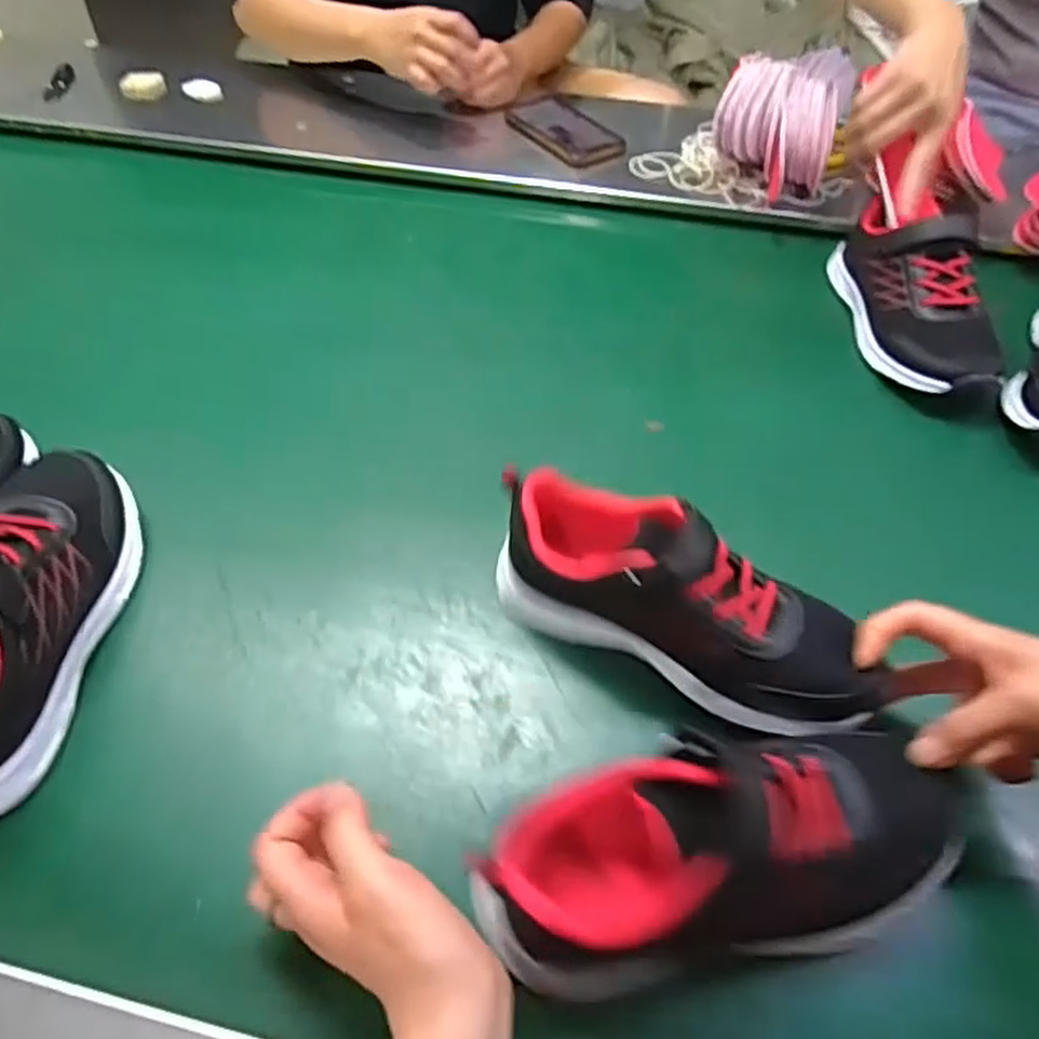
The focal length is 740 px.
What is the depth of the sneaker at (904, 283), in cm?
63.4
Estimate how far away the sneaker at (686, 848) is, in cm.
33.8
